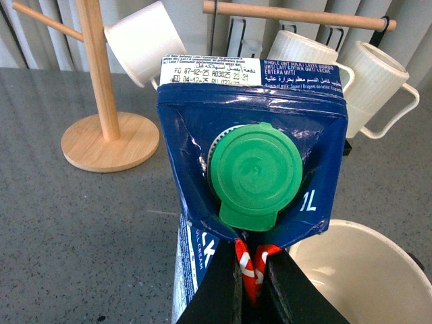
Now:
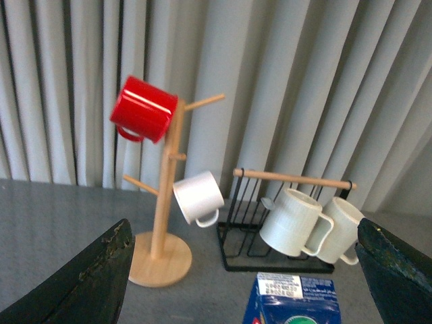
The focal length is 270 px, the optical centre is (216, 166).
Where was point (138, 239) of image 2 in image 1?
[91, 121]
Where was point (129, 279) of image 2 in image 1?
[72, 163]
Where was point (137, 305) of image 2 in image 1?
[79, 192]
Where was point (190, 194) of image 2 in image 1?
[128, 35]
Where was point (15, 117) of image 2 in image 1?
out of view
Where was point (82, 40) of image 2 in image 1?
out of view
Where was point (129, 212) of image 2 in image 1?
[89, 94]
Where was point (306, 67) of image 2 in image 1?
out of view
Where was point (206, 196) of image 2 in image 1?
[155, 37]
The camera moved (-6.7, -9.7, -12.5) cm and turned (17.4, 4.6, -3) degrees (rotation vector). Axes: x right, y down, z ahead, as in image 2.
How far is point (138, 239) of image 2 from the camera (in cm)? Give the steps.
In image 1: (91, 121)
Lens distortion: small
Corrected for the turn = (91, 121) rotated by (-17.4, -4.6, 3) degrees = (65, 196)
Parallax in x = 65 − 138 = -73 px
Pixels from centre = 65 − 216 = -151 px
Depth = (focal length × move right − pixels from centre × move ahead) / parallax = (270 × (-6.7) − (-151) × (-12.5)) / (-73) = (-1809 − 1887.5) / (-73) = -3696.5 / (-73) = 50.6 cm
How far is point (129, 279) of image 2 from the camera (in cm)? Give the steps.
In image 1: (72, 163)
Lens distortion: small
Corrected for the turn = (72, 163) rotated by (-17.4, -4.6, 3) degrees = (34, 240)
Parallax in x = 34 − 129 = -95 px
Pixels from centre = 34 − 216 = -182 px
Depth = (focal length × move right − pixels from centre × move ahead) / parallax = (270 × (-6.7) − (-182) × (-12.5)) / (-95) = (-1809 − 2275) / (-95) = -4084 / (-95) = 43.0 cm
